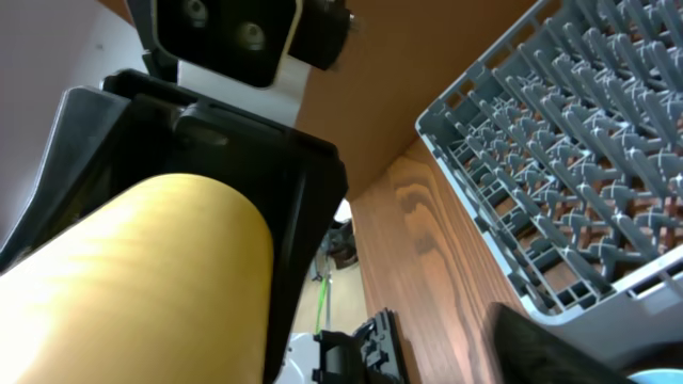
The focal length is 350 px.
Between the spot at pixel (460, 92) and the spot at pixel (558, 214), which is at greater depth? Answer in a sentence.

The spot at pixel (460, 92) lies farther out.

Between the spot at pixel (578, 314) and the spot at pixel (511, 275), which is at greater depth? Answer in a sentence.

The spot at pixel (511, 275) lies farther out.

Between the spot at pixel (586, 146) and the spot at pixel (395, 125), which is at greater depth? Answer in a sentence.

The spot at pixel (395, 125) lies farther out.

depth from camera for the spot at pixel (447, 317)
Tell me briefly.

20.0 in or so.

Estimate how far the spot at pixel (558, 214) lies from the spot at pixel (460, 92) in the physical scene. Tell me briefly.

Roughly 12.4 in in a straight line.

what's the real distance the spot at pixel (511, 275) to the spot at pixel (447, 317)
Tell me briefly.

Just about 7.1 in.

